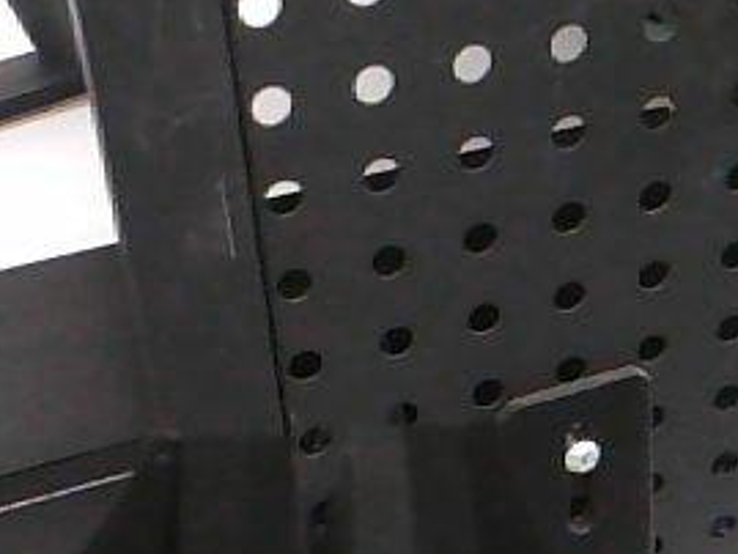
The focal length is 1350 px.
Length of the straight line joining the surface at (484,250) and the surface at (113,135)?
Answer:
3 in
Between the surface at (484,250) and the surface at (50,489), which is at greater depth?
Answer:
the surface at (50,489)
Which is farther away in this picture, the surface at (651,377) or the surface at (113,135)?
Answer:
the surface at (651,377)
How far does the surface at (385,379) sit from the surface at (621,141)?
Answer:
2 in
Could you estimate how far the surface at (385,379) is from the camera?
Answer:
9 in
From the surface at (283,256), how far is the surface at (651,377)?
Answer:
3 in
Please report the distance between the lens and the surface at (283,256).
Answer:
9 in
